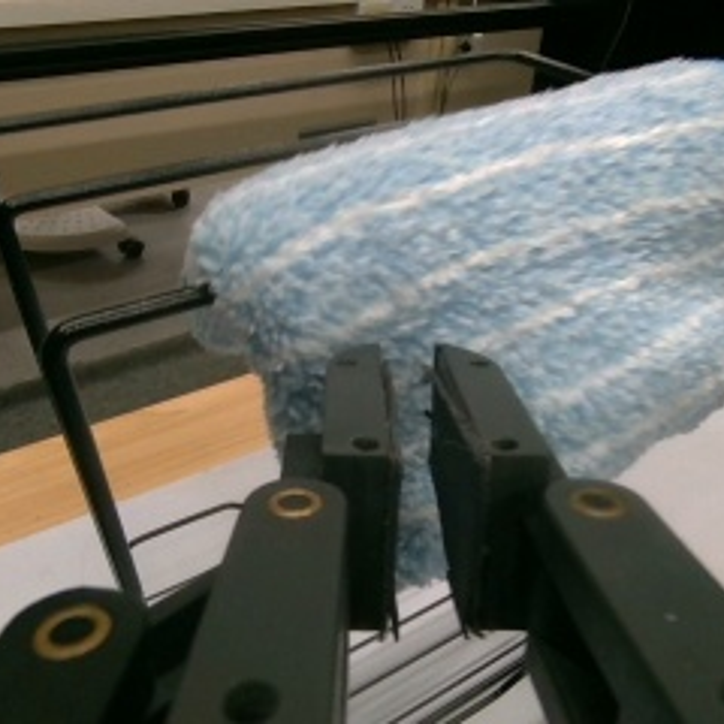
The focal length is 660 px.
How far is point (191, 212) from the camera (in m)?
2.023
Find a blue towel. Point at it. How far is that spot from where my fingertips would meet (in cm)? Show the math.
Where the fingertips would meet: at (394, 405), depth ≈ 11.4 cm
Blue towel: at (514, 254), depth ≈ 13.5 cm
Forward = object depth - fingertip depth = 13.5 - 11.4 = 2.1 cm
Right of the fingertips ≈ 2.7 cm
Down from the fingertips ≈ -3.0 cm
Distance = √(forward² + right² + down²) = √(2.1² + 2.7² + (-3.0)²) = 4.5 cm
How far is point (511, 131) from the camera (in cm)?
14.5
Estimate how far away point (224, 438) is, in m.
0.474
